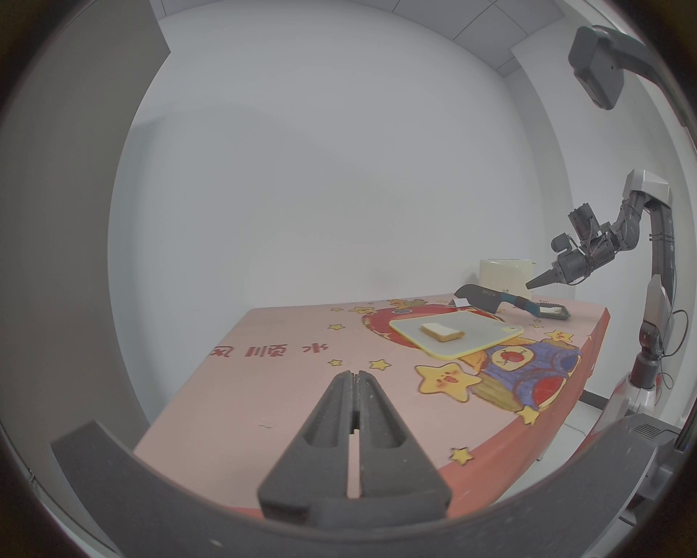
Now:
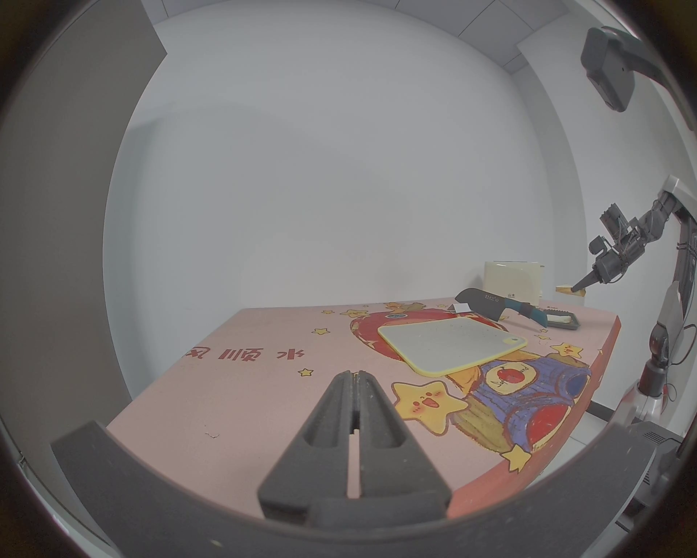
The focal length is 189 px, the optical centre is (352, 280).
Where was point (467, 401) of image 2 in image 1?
[480, 377]
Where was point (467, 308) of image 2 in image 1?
[466, 303]
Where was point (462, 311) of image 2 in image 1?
[462, 306]
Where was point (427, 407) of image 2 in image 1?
[448, 383]
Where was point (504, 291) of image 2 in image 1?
[499, 286]
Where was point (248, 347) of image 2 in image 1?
[272, 343]
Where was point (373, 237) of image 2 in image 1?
[375, 238]
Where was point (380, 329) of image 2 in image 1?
[391, 323]
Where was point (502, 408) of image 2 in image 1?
[509, 380]
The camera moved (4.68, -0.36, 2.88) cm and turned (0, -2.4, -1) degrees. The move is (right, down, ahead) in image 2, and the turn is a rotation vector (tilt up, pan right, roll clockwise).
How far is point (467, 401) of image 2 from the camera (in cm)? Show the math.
In image 1: (480, 377)
Lens distortion: too large to triangulate
Depth by eye ≈ 16.6 cm
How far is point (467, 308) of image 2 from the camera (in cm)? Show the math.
In image 1: (466, 303)
Lens distortion: too large to triangulate
Depth by eye ≈ 50.6 cm
